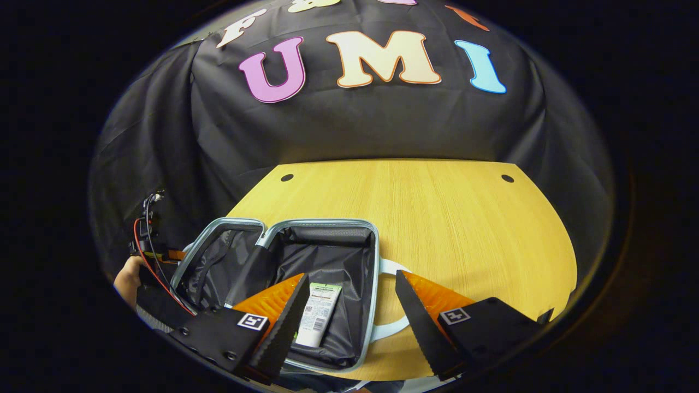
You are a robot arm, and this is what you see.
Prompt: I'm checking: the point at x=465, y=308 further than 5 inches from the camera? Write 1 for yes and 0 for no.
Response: 0

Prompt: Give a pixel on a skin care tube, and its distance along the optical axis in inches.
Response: x=318, y=315, 9.0 inches

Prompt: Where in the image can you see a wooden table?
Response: x=464, y=219

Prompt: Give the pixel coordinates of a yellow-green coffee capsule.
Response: Can't see any yellow-green coffee capsule.

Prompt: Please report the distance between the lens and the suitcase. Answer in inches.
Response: ~13.5 inches.

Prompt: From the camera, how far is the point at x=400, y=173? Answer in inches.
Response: ~22.4 inches.

